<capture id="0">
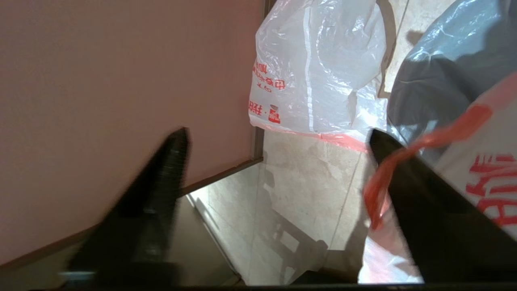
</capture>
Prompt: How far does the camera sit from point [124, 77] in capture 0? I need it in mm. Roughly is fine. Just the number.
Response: 479

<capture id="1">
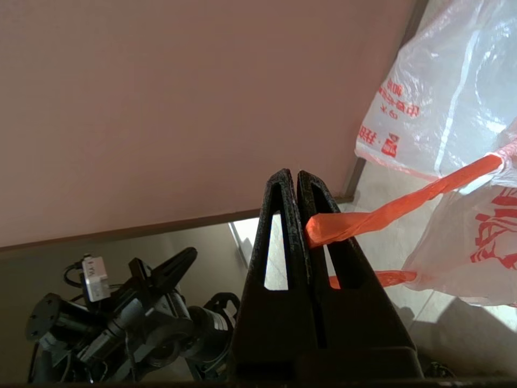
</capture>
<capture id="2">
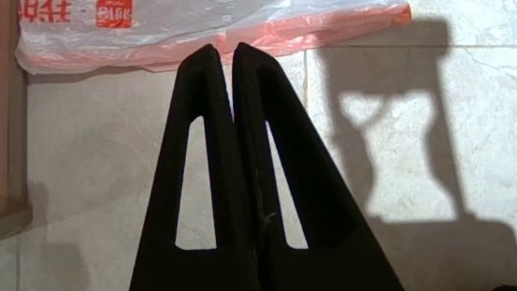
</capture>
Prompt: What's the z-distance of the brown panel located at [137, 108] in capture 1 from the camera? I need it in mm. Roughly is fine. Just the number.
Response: 543

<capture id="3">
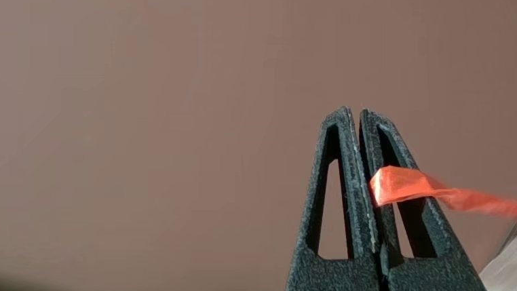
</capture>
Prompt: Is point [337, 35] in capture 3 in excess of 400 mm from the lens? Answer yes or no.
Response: yes

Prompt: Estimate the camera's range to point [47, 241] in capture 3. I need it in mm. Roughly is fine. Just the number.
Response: 843

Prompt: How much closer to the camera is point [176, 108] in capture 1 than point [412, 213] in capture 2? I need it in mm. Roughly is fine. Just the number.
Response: 120

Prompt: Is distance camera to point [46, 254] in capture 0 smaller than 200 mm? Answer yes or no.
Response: no

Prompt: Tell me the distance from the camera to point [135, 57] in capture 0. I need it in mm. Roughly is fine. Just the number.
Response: 476

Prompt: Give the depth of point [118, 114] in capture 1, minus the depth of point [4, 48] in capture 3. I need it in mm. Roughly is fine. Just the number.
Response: -182

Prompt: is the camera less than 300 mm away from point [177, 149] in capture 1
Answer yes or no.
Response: no

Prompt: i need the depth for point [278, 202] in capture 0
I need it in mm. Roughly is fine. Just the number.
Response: 853

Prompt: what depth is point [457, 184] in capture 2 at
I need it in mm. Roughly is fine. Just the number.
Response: 703

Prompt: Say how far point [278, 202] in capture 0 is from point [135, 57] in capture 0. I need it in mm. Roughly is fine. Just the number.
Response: 589

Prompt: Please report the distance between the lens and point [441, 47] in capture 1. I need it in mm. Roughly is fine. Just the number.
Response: 556

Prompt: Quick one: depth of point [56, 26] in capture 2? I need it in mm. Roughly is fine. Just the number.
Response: 558

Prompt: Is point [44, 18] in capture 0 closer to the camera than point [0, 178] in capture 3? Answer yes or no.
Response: yes

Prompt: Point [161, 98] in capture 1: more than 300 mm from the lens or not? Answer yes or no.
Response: yes

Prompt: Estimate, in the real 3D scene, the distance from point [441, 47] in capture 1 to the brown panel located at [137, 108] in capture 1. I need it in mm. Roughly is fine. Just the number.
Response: 498

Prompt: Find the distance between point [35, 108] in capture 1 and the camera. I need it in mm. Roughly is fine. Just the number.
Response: 472

